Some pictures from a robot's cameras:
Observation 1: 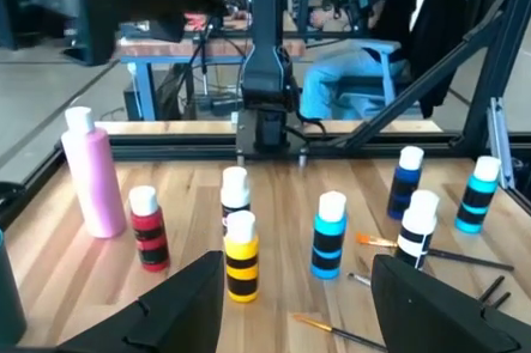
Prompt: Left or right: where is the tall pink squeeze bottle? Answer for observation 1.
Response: Left

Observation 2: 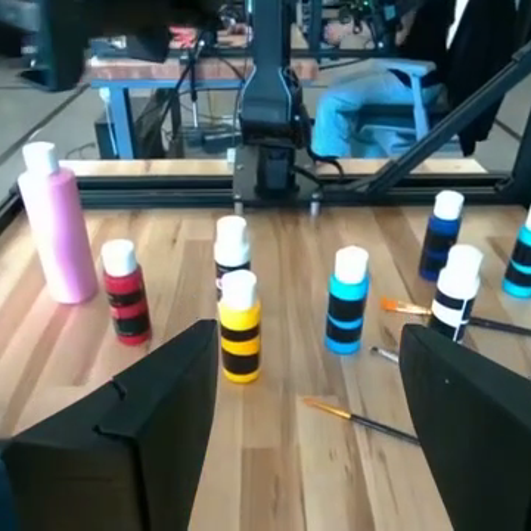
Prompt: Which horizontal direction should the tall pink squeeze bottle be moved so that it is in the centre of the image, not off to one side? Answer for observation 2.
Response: Right

